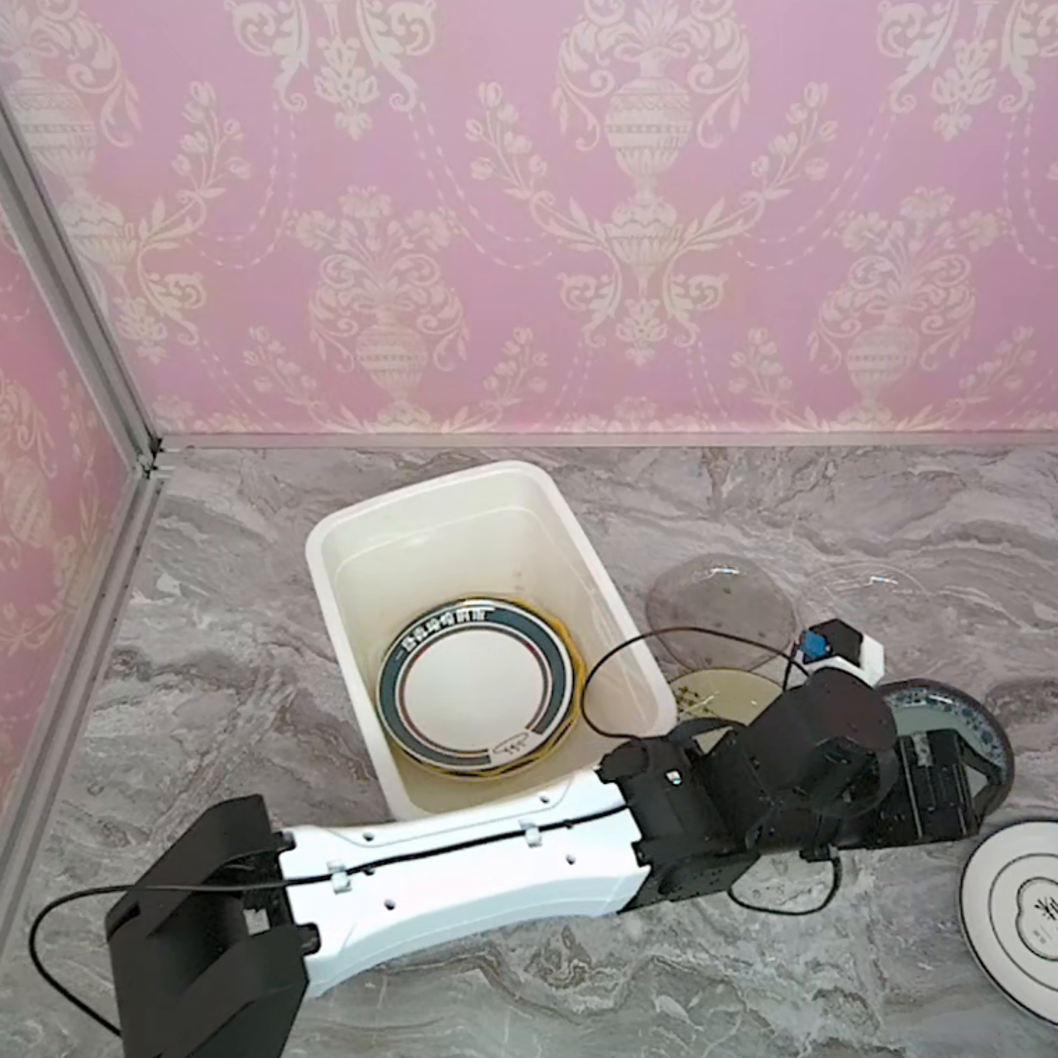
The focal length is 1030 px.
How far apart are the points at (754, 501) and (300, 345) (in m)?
0.545
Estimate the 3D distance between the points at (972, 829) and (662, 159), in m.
0.672
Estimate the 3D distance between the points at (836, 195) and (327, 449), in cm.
64.0
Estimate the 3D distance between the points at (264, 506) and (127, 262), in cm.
29.3
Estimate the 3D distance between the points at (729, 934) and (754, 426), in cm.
61.9
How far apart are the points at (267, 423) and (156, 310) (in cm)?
18.9
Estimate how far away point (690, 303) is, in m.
1.122
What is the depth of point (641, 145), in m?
0.983
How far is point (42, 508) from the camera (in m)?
1.066
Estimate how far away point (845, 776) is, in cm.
55.9
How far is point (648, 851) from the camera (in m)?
0.524
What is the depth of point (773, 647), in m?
0.678
